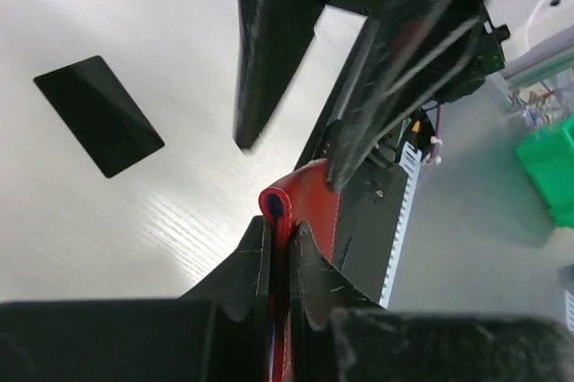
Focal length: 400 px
distance between the thin black rectangular card at x=85, y=92 and the green bin at x=558, y=155 ... 65 cm.
width across the thin black rectangular card ... 5 cm.
the thin black rectangular card tip-to-tip length ... 8 cm.
